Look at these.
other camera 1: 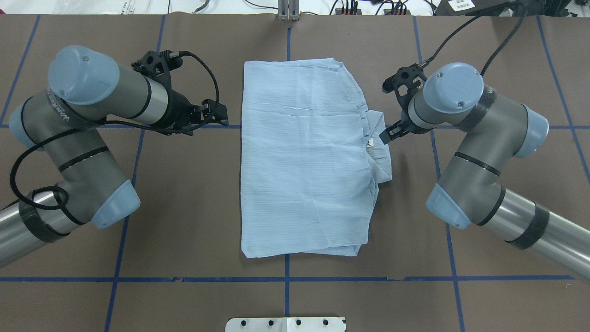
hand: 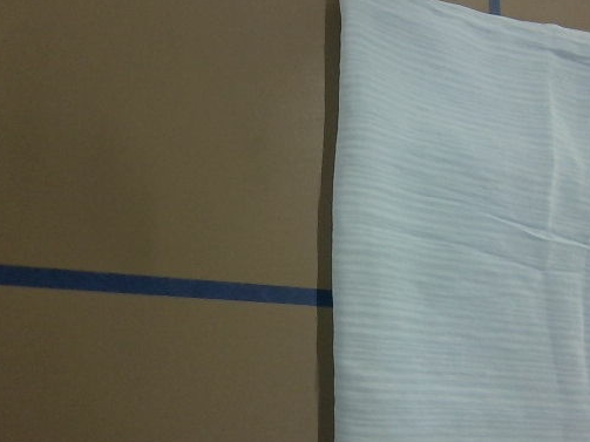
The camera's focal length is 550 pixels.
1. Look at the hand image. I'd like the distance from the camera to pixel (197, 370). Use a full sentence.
Looking through the camera, pixel (197, 370) is about 283 millimetres away.
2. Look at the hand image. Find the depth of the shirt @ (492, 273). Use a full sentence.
The camera depth at the shirt @ (492, 273) is 350 millimetres.
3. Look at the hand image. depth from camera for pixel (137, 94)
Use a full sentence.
Looking through the camera, pixel (137, 94) is about 300 millimetres away.
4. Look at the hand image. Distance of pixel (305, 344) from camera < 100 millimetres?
Nope.
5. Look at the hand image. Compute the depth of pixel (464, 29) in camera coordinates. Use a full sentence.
In camera coordinates, pixel (464, 29) has a depth of 385 millimetres.
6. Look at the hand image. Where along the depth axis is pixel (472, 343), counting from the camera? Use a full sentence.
From where the picture was taken, pixel (472, 343) is about 337 millimetres away.
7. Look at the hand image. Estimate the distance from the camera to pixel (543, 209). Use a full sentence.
Looking through the camera, pixel (543, 209) is about 375 millimetres away.
